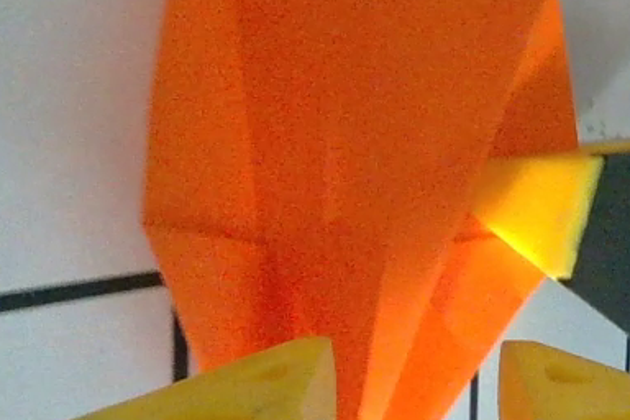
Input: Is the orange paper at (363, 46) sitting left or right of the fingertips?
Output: left
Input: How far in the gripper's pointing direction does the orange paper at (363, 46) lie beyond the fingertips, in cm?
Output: 6.3
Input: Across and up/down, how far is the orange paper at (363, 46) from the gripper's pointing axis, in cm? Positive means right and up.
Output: -1.1, 2.7
